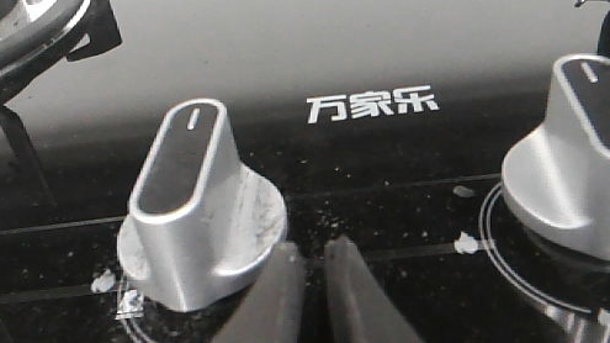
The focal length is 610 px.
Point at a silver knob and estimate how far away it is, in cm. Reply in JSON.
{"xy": [200, 230], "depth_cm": 13.7}
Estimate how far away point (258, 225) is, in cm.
15.5
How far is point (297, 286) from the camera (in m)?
0.090
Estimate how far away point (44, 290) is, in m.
0.170
